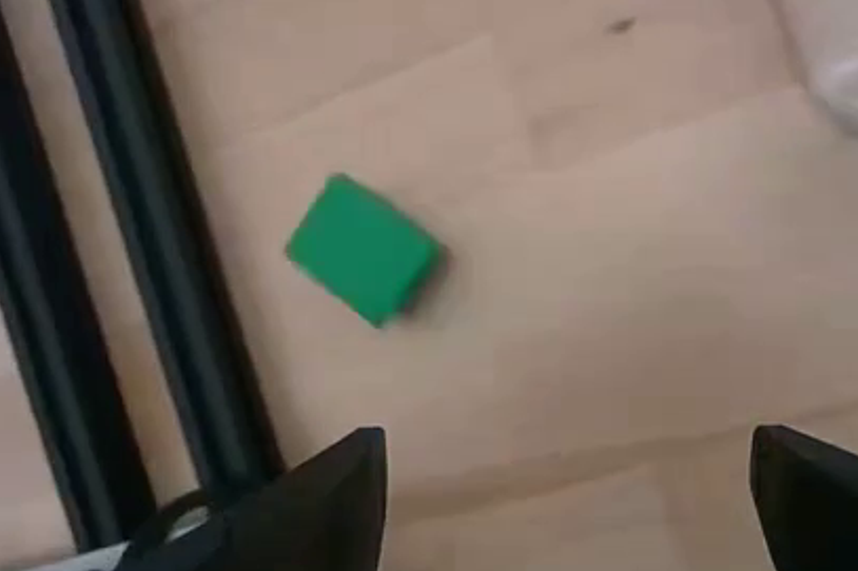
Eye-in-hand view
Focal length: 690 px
Moving forward 6 cm along where it's aimed, does the hand stay short of the lone green block?

yep

What planar nudge makes the fingers point straight at the lone green block? Answer in centimeters.

left by 5.1 cm; up by 1.2 cm

